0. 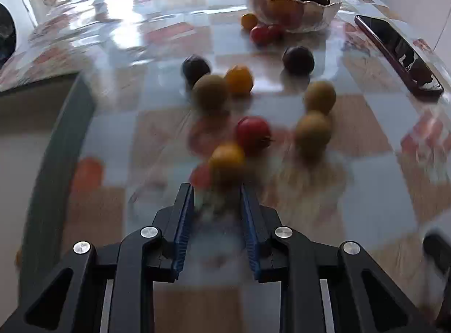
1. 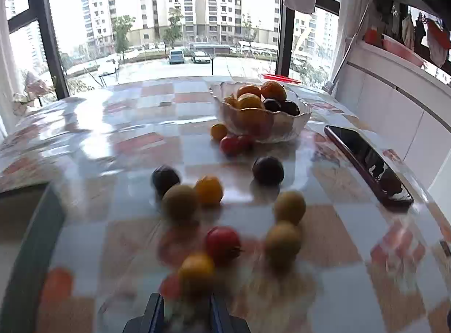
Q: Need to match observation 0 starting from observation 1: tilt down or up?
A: down
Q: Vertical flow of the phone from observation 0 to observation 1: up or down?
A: down
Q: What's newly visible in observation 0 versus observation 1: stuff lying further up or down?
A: down
